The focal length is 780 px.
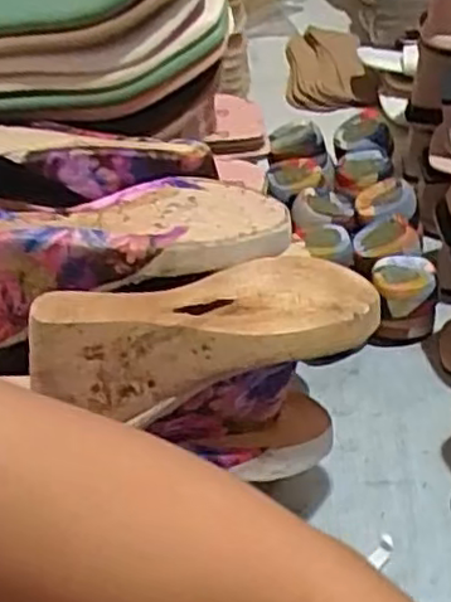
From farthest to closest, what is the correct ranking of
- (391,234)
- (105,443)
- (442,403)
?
1. (391,234)
2. (442,403)
3. (105,443)

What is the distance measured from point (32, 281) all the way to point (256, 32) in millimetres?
784

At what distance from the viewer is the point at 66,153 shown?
1.860 ft

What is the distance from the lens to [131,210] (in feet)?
1.710

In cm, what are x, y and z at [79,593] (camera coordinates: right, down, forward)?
(-4.3, 8.6, 22.6)

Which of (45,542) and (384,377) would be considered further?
(384,377)

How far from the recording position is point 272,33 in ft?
3.903

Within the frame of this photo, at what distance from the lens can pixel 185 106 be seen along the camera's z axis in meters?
0.622

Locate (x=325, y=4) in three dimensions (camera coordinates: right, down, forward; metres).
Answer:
(0.154, -0.441, 1.231)

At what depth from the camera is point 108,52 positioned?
0.590m

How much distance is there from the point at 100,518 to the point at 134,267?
0.898ft

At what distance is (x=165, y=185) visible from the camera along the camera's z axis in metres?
0.541

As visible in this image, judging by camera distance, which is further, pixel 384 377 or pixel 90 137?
pixel 384 377

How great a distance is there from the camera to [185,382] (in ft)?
1.553

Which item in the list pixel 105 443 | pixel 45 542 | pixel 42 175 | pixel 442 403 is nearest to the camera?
pixel 45 542

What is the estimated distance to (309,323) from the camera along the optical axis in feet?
1.489

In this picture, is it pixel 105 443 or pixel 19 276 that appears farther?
pixel 19 276

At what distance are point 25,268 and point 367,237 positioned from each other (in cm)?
34.5

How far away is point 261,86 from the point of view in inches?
41.49

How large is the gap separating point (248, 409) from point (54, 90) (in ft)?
0.926

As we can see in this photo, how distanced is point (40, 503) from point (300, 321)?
25.4 cm

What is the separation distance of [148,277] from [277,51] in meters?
0.728

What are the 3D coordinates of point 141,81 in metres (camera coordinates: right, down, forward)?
(-0.059, -0.158, 0.606)
